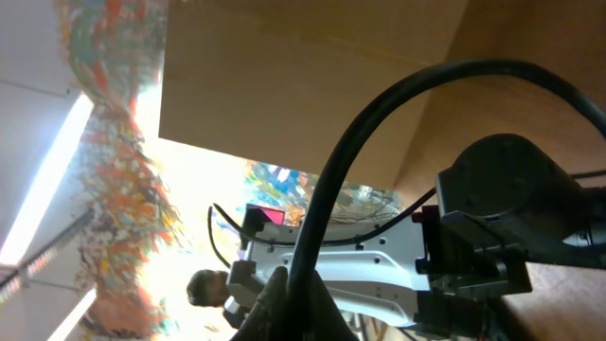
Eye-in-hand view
depth of point (283, 283)
[m] Number only. 0.080
how far away is point (350, 25) from the camera in this shot
[m] Number only. 0.807
Is point (230, 114) located more distant from the camera compared to point (110, 231)? no
What's farther from the viewpoint: point (115, 64) or point (222, 134)? point (115, 64)
Could you estimate how far point (29, 311) is from the camera (m)? Number only. 2.491
how far between point (115, 64) and point (222, 134)
[m] Number only. 1.771
